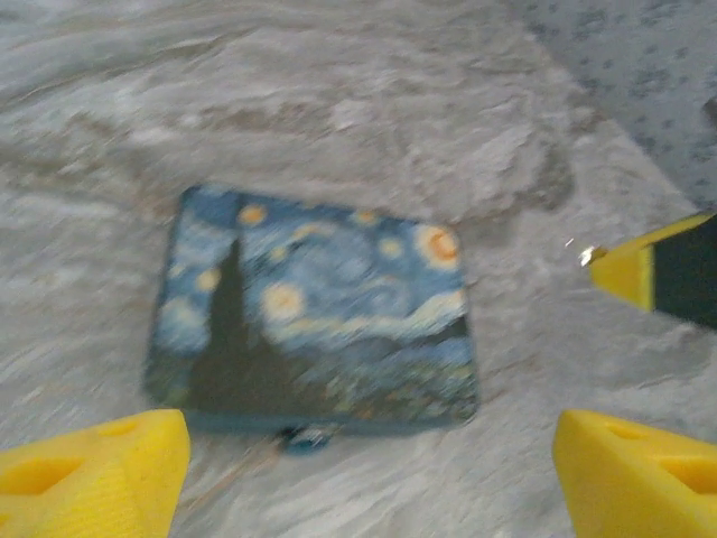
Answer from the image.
The blue night-sky box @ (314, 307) is positioned to the gripper's left.
The padlock is located 18 centimeters from the end effector's fingertips.
The camera sees the blue night-sky box at a depth of 24 centimeters.
